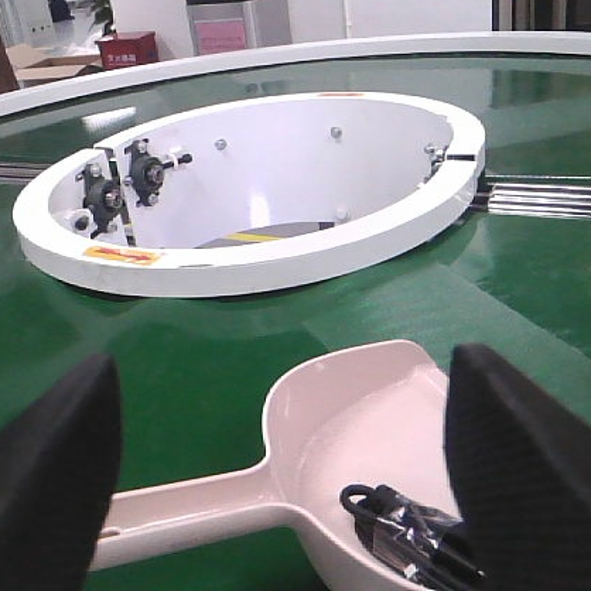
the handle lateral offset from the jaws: Left 1.8 inches.
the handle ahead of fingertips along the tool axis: 5.9 inches.
